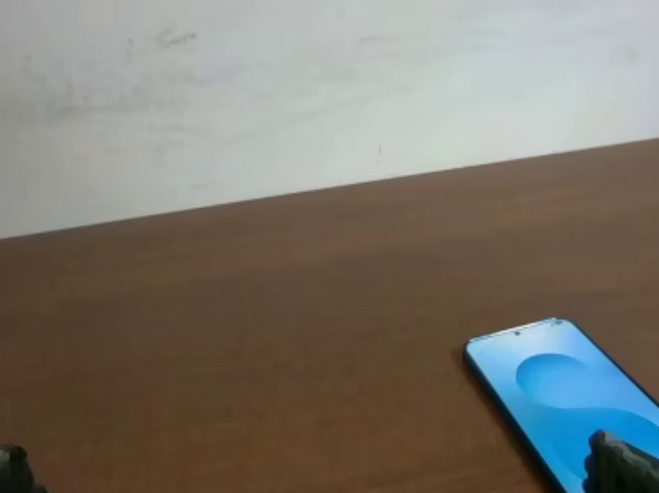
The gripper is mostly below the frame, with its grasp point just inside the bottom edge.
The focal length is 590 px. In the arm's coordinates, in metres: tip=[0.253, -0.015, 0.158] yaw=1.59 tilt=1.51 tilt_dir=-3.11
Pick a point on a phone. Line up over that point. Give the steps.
Phone: pixel (564, 392)
Spot straight below the gripper: below the image
Offset right in the image ~ 0.123 m
Offset up in the image ~ 0.185 m
Image right, in the arm's axes = (cos(yaw), sin(yaw)) = (cos(1.59), sin(1.59)) = (-0.019, 1.000)
Image up, in the arm's axes = (-sin(yaw), cos(yaw)) = (-1.000, -0.019)
Move = offset right * image right + offset up * image up = 0.123 * (-0.019, 1.000) + 0.185 * (-1.000, -0.019) = (-0.187, 0.119) m
Target = tip + move = (0.253, -0.015) + (-0.187, 0.119) = (0.066, 0.104) m
Length of the move = sqrt((-0.187)**2 + 0.119**2) = 0.222 m
Lined up to begin with (within 0.02 m)? 0.222 >= 0.02, so no
